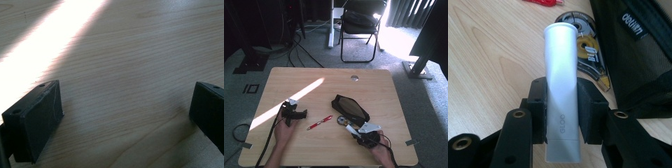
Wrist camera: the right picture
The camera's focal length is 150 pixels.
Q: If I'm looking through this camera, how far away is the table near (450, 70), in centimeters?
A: About 14.6 centimeters.
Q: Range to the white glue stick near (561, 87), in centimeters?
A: About 9.8 centimeters.
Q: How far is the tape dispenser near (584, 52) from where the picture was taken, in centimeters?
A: About 15.9 centimeters.
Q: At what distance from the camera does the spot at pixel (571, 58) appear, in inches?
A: About 4.3 inches.
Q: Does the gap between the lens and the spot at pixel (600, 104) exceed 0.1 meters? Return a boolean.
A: False
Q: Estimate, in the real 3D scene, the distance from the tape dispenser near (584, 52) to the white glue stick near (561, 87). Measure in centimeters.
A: About 7.4 centimeters.
